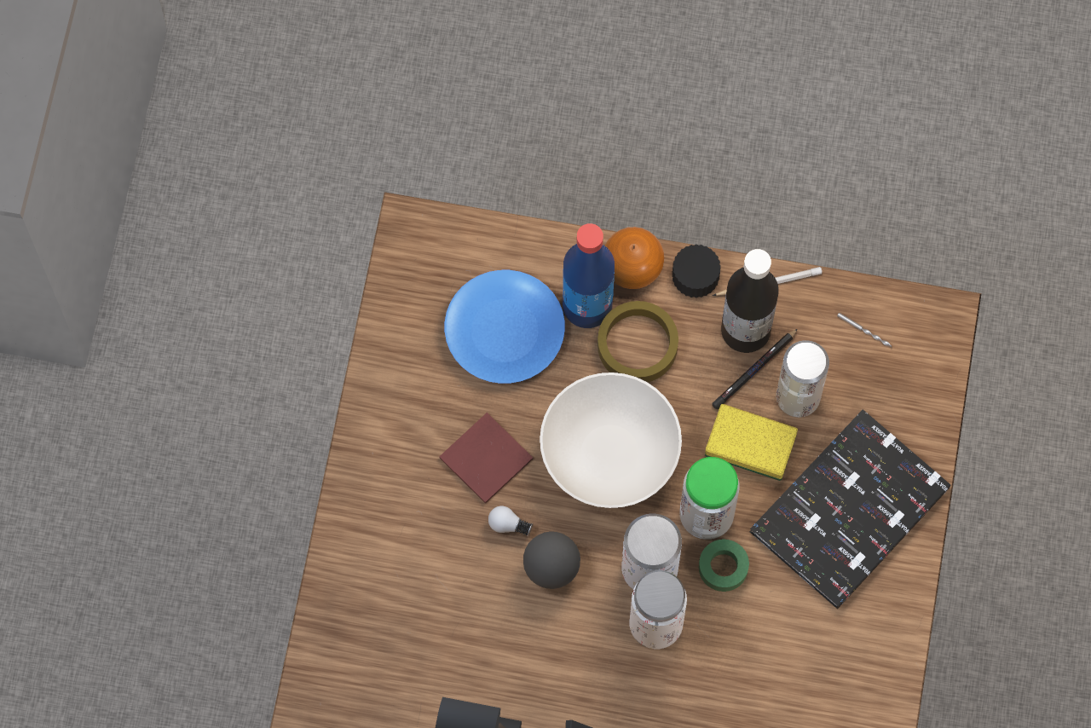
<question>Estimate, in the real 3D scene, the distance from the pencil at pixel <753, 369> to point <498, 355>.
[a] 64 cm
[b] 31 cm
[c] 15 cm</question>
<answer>[b]</answer>
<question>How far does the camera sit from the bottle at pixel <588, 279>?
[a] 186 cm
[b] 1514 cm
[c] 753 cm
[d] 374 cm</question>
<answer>[d]</answer>
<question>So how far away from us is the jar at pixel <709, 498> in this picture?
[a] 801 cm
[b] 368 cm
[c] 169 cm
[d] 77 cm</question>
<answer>[b]</answer>
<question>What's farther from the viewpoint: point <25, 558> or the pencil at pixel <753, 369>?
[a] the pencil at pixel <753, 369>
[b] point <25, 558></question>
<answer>[b]</answer>
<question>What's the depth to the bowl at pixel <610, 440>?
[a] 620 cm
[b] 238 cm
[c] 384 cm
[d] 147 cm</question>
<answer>[c]</answer>
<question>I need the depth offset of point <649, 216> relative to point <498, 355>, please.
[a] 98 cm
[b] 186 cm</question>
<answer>[a]</answer>
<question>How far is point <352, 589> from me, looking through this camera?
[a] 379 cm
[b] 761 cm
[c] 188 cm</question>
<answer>[a]</answer>
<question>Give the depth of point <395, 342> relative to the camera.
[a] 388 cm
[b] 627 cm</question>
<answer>[a]</answer>
